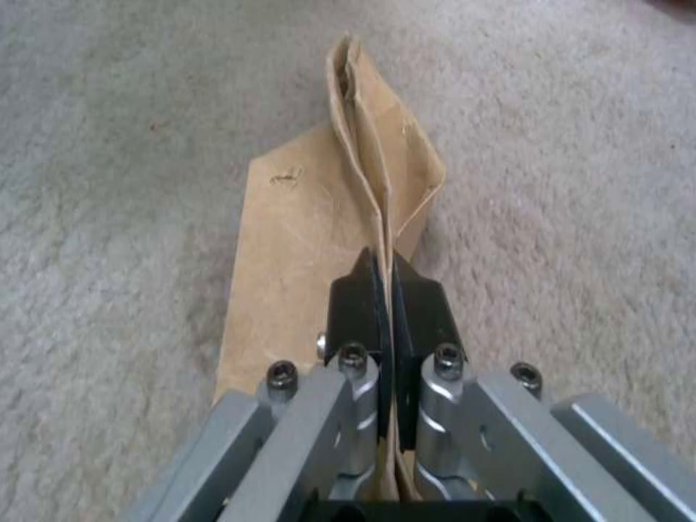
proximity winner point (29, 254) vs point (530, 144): point (29, 254)
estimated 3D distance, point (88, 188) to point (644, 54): 34 cm
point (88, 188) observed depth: 17 cm
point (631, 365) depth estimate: 16 cm
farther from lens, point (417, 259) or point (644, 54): point (644, 54)
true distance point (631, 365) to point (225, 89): 23 cm
